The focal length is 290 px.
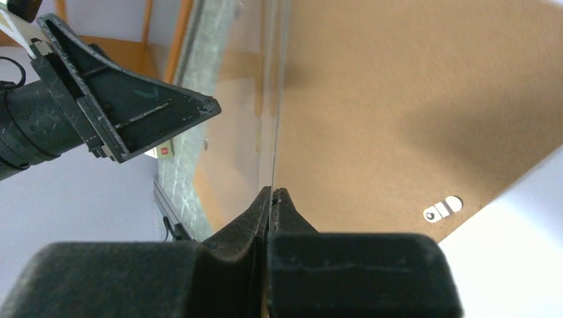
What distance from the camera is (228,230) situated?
3.52 inches

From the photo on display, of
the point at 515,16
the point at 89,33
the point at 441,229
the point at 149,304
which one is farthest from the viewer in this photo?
the point at 89,33

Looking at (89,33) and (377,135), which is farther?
(89,33)

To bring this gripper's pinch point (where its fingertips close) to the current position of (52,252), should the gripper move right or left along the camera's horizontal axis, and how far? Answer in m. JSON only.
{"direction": "left", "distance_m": 0.021}

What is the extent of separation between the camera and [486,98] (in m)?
0.14

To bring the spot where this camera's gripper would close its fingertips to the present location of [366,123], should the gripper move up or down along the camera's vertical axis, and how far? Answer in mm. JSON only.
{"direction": "up", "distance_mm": 42}

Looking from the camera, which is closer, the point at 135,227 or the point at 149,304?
the point at 149,304

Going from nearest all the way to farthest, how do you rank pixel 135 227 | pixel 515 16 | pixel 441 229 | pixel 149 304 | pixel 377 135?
pixel 149 304 < pixel 515 16 < pixel 441 229 < pixel 377 135 < pixel 135 227

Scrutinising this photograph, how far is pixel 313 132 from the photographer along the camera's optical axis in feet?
0.79

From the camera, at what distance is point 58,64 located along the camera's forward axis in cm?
20.1

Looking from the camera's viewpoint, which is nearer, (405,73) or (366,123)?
(405,73)

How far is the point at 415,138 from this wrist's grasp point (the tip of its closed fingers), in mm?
91

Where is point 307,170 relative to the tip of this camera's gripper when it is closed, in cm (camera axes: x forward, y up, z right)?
(10.6, 0.7, 2.4)

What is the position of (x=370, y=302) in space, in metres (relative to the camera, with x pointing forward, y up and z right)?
(0.029, -0.015, 0.009)

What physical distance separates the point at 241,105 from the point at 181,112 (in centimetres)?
11.8

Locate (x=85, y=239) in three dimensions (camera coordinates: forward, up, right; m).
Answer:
(0.682, -0.196, -0.482)

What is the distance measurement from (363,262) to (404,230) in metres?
0.17

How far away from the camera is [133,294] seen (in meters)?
0.03

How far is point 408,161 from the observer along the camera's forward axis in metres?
0.18

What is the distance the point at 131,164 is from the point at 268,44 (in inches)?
22.15

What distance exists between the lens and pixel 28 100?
207 millimetres

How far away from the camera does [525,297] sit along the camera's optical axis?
13.7 centimetres

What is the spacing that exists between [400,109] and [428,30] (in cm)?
4.6

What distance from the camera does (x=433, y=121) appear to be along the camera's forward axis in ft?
0.53

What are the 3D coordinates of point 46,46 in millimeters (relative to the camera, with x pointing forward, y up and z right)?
(198, 78, -167)

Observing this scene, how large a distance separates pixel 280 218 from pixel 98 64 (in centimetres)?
18.1

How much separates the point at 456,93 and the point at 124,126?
0.709 ft
